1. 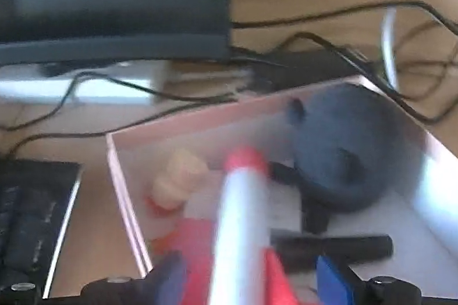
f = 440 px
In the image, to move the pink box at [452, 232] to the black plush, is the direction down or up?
up
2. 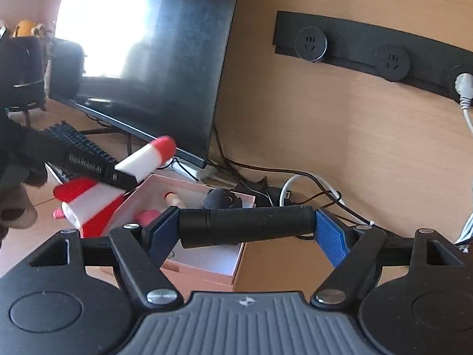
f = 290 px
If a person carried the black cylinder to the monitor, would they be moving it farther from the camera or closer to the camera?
farther
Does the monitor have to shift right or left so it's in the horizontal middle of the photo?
right
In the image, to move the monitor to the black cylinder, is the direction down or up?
down
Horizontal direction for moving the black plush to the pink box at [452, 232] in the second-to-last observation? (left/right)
right
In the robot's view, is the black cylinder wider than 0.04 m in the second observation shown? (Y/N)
N
